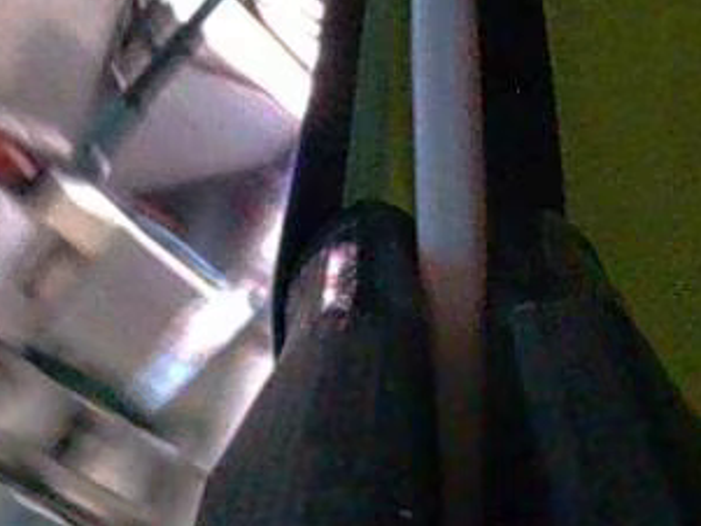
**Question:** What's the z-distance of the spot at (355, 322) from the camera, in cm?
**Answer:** 7.1 centimeters

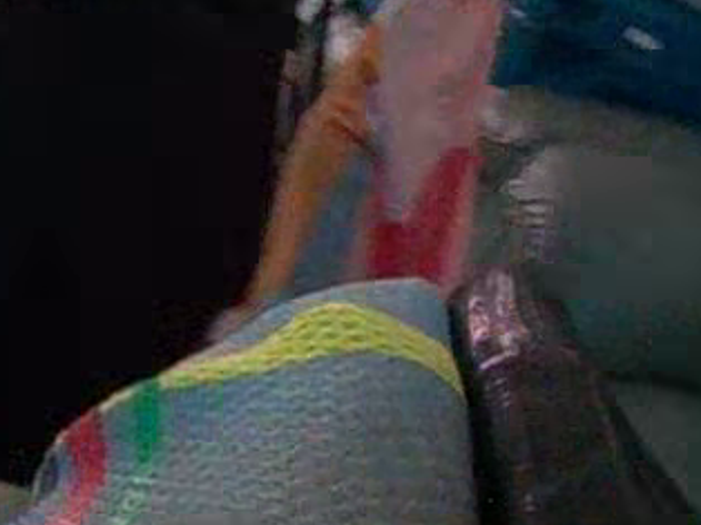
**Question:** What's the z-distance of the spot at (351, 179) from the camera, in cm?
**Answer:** 45.6 centimeters

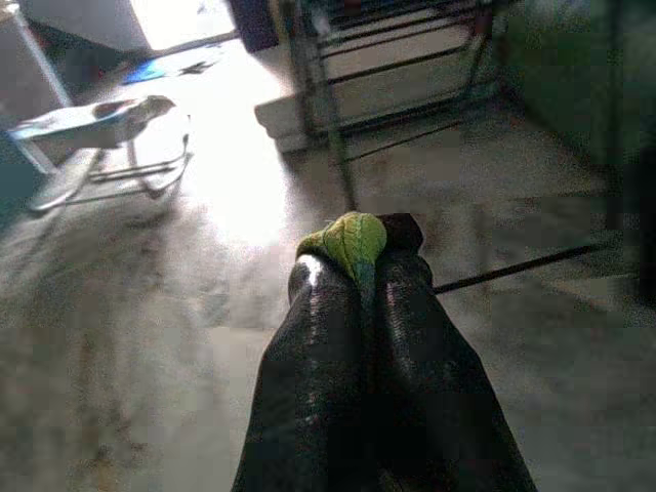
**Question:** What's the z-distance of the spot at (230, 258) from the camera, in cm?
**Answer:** 109.1 centimeters

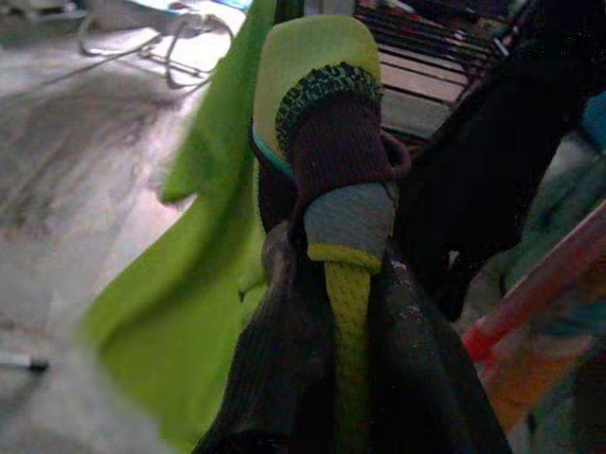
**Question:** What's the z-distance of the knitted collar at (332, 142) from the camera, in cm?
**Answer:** 7.2 centimeters

